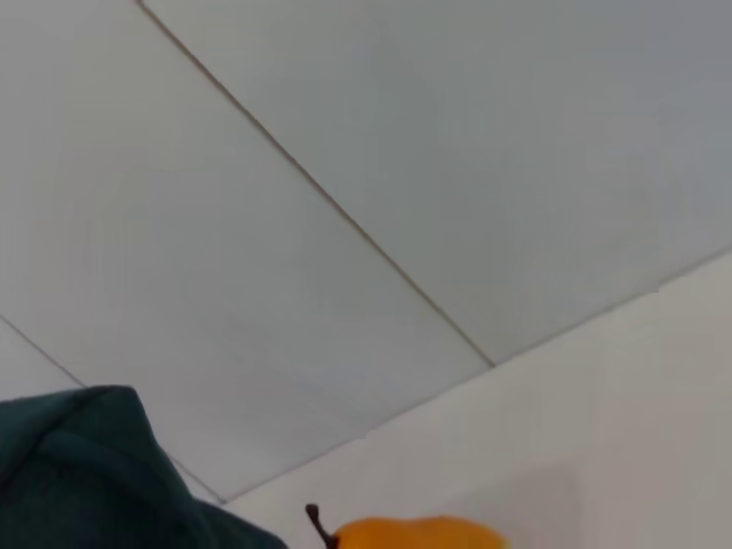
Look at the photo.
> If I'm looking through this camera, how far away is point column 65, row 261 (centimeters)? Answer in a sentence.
The camera is separated from point column 65, row 261 by 57.5cm.
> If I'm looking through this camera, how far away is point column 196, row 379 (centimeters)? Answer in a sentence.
The camera is separated from point column 196, row 379 by 61.7cm.
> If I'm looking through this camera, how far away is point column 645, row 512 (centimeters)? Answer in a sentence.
The camera is separated from point column 645, row 512 by 33.7cm.
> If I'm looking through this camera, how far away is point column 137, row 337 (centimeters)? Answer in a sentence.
The camera is separated from point column 137, row 337 by 60.6cm.
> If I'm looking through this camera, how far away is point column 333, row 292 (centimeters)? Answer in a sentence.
The camera is separated from point column 333, row 292 by 51.5cm.
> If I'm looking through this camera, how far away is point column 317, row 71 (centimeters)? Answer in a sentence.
The camera is separated from point column 317, row 71 by 42.1cm.
